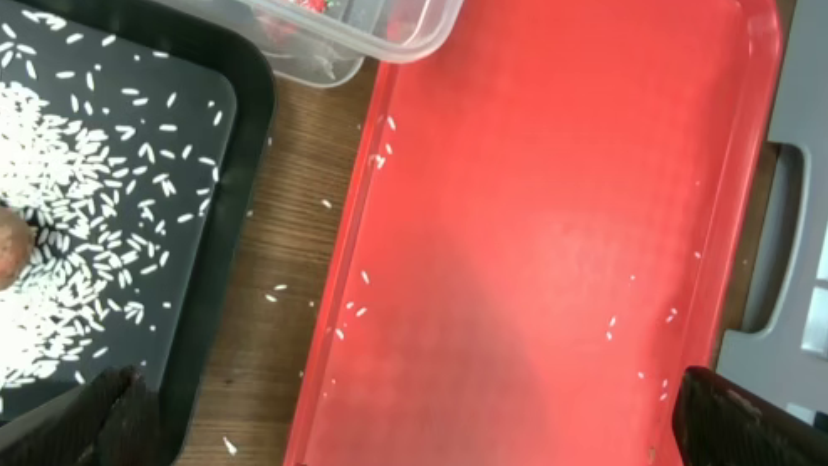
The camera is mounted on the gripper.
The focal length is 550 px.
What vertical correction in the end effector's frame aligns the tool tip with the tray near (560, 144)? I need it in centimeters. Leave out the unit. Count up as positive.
-4.2
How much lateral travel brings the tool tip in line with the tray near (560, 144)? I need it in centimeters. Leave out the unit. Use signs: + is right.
8.9
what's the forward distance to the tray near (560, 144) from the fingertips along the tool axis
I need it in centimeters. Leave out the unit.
24.3
